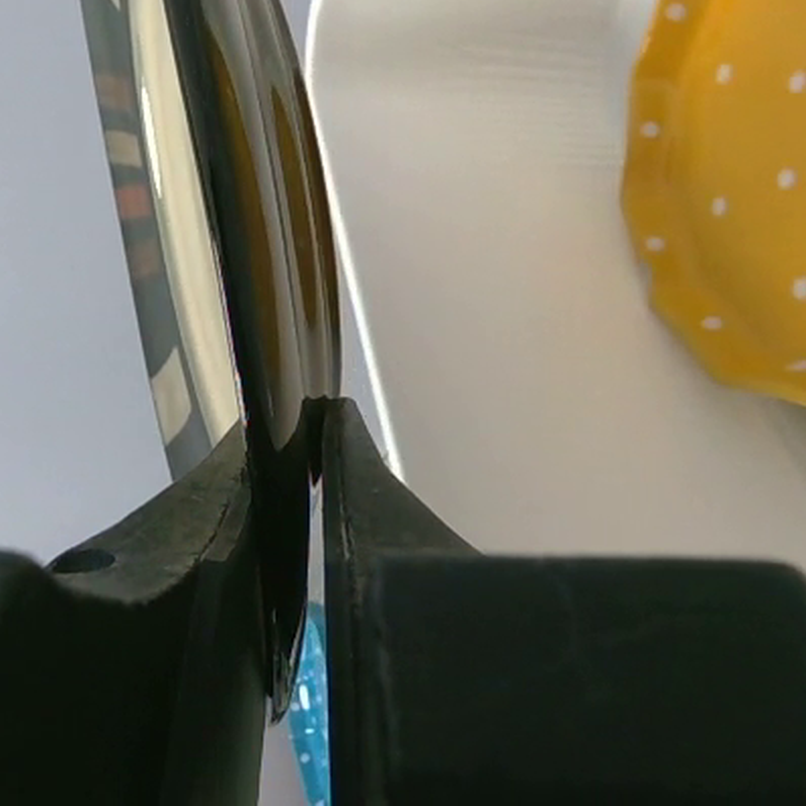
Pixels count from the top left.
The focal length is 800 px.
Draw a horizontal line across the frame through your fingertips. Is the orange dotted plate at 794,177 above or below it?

above

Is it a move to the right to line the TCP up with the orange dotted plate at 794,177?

yes

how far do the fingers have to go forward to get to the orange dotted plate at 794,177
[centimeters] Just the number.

11

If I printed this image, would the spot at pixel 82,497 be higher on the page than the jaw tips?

no

